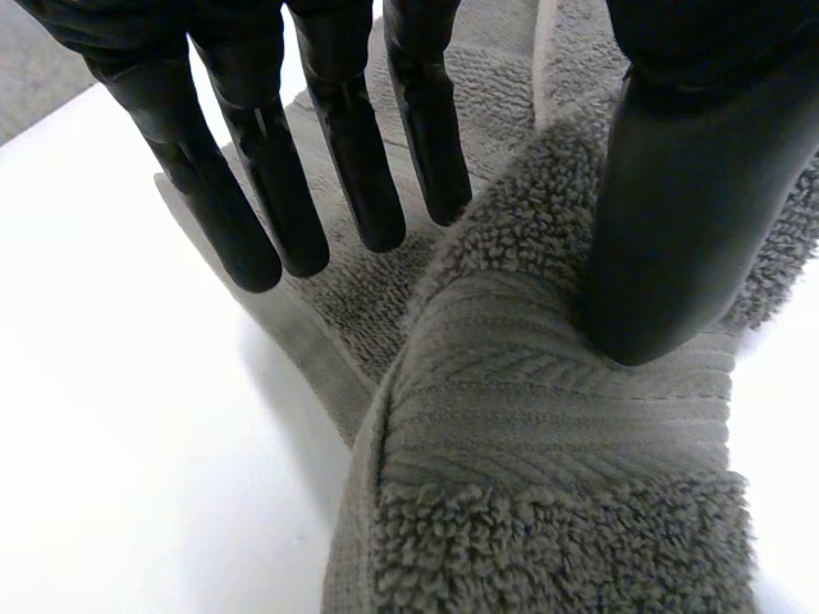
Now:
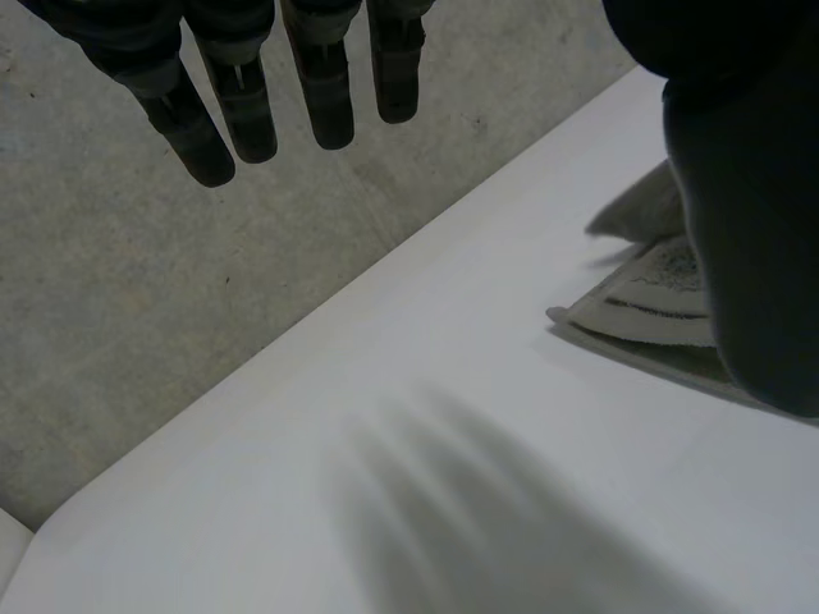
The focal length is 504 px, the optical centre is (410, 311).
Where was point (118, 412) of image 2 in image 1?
out of view
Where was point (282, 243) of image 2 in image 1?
out of view
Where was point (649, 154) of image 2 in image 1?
out of view
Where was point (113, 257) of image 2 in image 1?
out of view
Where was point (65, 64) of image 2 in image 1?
out of view
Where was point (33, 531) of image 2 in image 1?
out of view
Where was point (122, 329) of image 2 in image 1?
out of view
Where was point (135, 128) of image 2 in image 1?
out of view
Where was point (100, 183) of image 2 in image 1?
out of view
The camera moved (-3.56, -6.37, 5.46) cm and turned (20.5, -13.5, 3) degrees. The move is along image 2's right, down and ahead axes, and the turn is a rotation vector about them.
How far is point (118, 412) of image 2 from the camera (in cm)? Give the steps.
Same point in image 1: out of view, so can't triangulate
Depth by eye ≈ 61.1 cm
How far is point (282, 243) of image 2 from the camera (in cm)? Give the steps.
Same point in image 1: out of view, so can't triangulate
Depth by eye ≈ 65.6 cm
